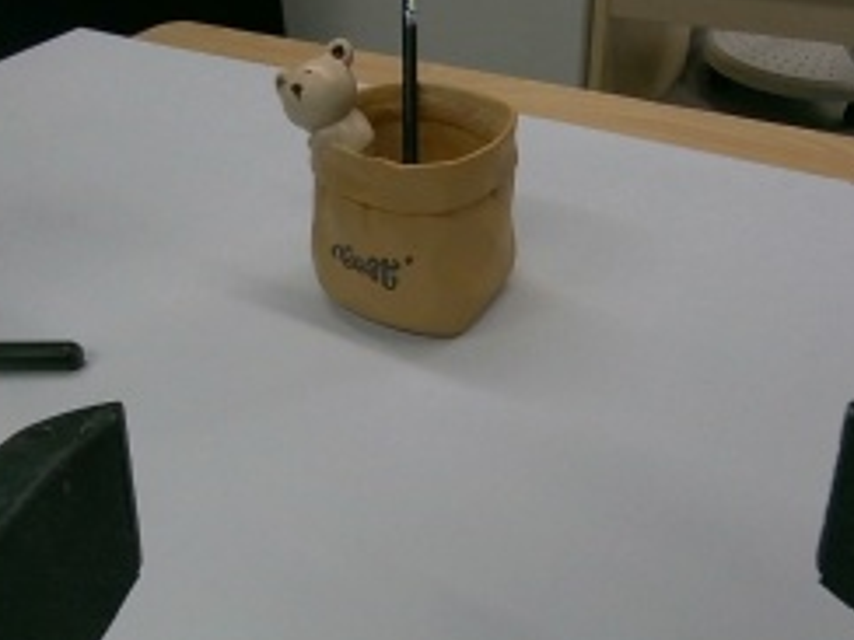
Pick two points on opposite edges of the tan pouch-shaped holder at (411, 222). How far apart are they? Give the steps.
Physical size ≈ 7.3 cm
Edge pixels: (316, 209), (509, 209)
Size in the image = 509 − 316 = 193 px
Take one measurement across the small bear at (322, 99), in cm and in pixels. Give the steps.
Physical size ≈ 2.4 cm
Edge pixels: (286, 109), (354, 92)
Size in the image = √((354 − 286)² + (109 − 92)²) = 70 px
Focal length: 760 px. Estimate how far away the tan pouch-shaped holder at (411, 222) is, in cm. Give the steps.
Depth = focal length × physical size / size in the image = 760 × 7.3 / 193 = 28.7 cm
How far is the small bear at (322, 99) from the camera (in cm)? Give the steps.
Depth = focal length × physical size / size in the image = 760 × 2.4 / 70 = 26.1 cm
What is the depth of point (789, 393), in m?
0.272
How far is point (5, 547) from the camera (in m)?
0.067
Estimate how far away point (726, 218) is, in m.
0.357
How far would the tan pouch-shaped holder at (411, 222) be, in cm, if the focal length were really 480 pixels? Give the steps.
Depth = focal length × physical size / size in the image = 480 × 7.3 / 193 = 18.2 cm
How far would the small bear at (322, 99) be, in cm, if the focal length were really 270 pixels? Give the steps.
Depth = focal length × physical size / size in the image = 270 × 2.4 / 70 = 9.3 cm
